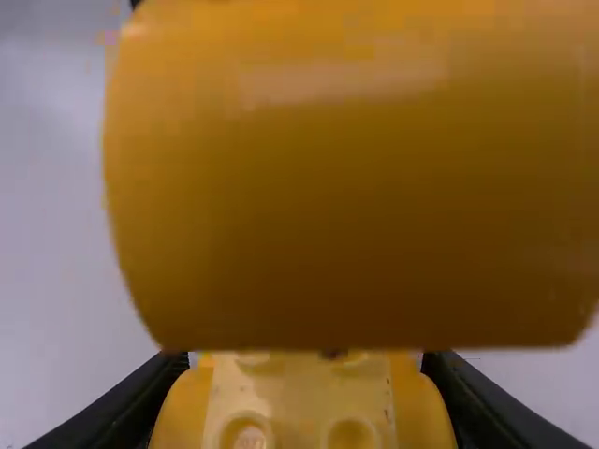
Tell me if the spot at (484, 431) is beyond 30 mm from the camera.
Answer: yep
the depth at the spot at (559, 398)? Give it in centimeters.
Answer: 9.7 cm
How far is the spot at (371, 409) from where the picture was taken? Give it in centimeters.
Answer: 6.5 cm
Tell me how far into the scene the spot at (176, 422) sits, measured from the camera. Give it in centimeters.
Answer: 6.7 cm
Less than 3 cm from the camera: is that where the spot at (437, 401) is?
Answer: nope
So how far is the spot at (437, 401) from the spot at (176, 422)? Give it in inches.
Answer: 1.9 in
